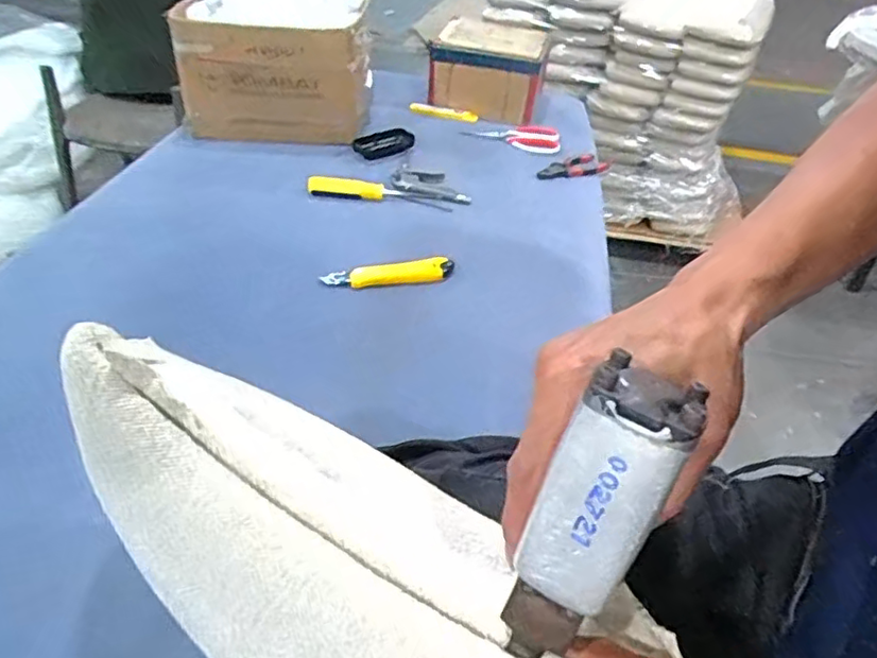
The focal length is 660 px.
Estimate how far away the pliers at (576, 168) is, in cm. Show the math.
Opposite edges: (535, 175), (609, 165)
True size across the line of sight ≈ 12.9 cm
Apparent size = √((609 - 535)² + (175 - 165)²) = 75 px
Distance = focal length · true size / apparent size = 660 · 12.9 / 75 = 113.5 cm
